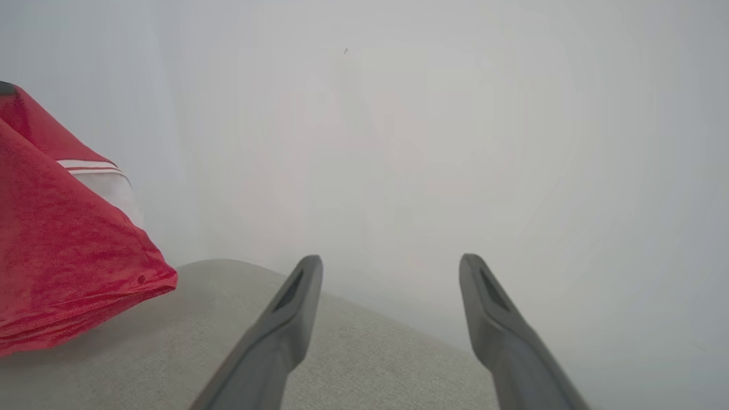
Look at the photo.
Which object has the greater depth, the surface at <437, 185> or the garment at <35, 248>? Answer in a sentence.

Given the surface at <437, 185> and the garment at <35, 248>, the farther one from the lens is the surface at <437, 185>.

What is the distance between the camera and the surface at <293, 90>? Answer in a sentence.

The depth of the surface at <293, 90> is 58.5 centimetres.

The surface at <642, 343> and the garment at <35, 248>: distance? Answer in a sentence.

The distance separating the surface at <642, 343> and the garment at <35, 248> is roughly 66.3 centimetres.

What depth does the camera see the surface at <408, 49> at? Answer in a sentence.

Measured from the camera, the surface at <408, 49> is 45.1 centimetres away.

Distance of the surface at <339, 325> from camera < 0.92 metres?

yes

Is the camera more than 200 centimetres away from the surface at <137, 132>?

no

